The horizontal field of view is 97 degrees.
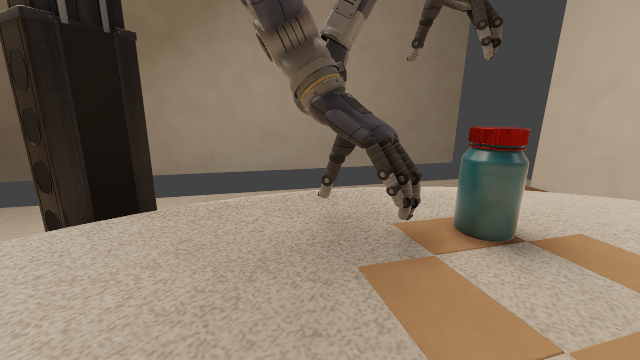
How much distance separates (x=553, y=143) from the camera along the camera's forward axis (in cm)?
294.9

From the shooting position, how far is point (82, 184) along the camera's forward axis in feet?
1.629

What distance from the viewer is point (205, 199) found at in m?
2.875

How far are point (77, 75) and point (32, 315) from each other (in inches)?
16.73

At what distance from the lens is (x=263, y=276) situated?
0.854ft

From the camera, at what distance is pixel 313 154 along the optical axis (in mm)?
4425

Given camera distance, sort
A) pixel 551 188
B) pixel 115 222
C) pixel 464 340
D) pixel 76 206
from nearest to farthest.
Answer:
1. pixel 464 340
2. pixel 115 222
3. pixel 76 206
4. pixel 551 188

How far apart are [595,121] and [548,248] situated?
10.725 ft

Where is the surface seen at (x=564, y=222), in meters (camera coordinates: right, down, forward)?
(0.346, 0.060, 0.400)

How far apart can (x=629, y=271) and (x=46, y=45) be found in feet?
2.606

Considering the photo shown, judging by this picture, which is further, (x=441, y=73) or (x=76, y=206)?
(x=441, y=73)

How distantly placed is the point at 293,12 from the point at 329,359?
33.6cm

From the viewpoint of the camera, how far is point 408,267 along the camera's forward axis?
0.909 feet

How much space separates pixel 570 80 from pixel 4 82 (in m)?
6.052

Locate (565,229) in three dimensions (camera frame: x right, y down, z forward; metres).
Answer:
(0.326, 0.066, 0.376)

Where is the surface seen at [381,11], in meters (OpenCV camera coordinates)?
(0.912, -2.499, 4.196)

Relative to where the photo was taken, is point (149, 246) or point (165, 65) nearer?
point (149, 246)

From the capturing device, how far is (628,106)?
93.32 inches

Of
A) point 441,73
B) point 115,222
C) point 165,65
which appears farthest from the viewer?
point 441,73

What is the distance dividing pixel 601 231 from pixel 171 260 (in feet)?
1.727

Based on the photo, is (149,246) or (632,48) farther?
(632,48)

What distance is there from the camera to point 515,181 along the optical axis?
1.024ft

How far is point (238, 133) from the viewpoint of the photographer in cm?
404.2
